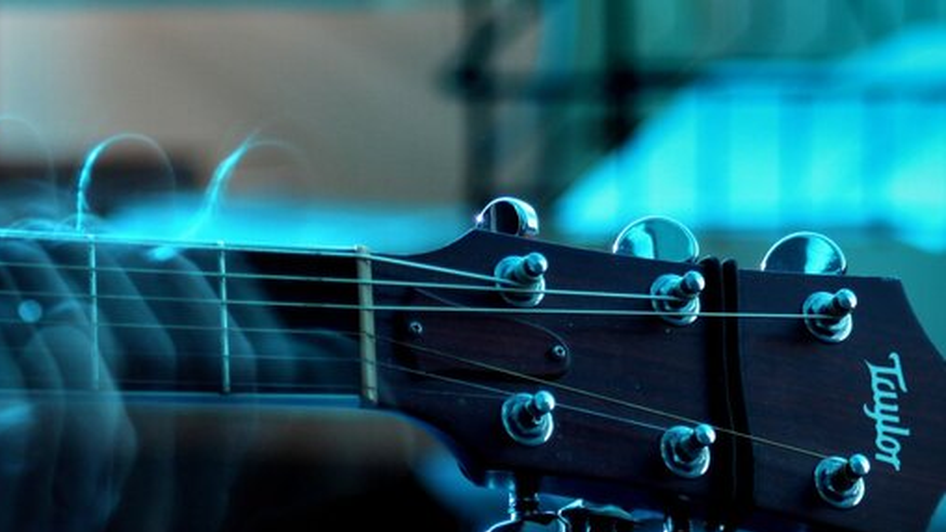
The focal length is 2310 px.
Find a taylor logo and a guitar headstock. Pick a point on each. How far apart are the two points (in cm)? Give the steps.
Taylor logo: pixel (887, 408), depth ≈ 70.6 cm
Guitar headstock: pixel (670, 400), depth ≈ 68.6 cm
Offset across the image ≈ 6.9 cm
Depth offset = 70.6 - 68.6 = 2.0 cm
Total distance = √(offset across the image² + depth offset²) = √(6.9² + 2.0²) = 7.2 cm
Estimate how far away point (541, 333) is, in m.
0.680
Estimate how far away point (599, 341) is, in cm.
68.7
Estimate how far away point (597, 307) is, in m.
0.690
